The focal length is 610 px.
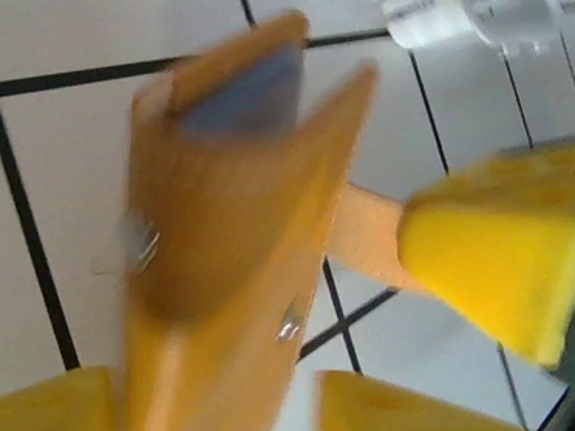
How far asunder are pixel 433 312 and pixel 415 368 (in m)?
0.027

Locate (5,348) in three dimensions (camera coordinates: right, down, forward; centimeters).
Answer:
(-6.4, 3.0, 13.4)

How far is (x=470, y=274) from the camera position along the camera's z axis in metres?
0.137

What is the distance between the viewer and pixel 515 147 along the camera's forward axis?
0.350 m

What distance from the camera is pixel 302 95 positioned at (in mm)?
223

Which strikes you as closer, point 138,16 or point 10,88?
point 10,88

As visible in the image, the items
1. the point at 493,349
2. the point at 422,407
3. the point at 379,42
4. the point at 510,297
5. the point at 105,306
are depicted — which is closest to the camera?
the point at 422,407

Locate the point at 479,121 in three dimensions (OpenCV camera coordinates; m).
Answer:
(0.097, -0.049, 0.324)

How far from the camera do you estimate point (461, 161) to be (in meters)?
0.302

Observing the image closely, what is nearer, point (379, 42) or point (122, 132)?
point (122, 132)

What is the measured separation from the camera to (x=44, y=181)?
0.478 ft

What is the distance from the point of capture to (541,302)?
12.9cm

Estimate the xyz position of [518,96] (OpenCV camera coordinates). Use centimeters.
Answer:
(13.0, -6.8, 36.4)

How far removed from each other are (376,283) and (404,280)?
3.15 inches

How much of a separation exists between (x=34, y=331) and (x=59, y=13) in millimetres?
83

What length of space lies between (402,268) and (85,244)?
7.9 centimetres

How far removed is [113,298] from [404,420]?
99 mm

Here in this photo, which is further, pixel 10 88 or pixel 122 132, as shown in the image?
pixel 122 132

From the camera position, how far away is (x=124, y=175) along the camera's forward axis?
6.42 inches

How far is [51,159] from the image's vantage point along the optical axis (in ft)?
0.486

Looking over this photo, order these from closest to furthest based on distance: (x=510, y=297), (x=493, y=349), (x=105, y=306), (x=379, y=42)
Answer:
1. (x=510, y=297)
2. (x=105, y=306)
3. (x=379, y=42)
4. (x=493, y=349)

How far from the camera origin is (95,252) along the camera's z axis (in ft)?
0.505

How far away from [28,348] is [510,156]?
13.0cm
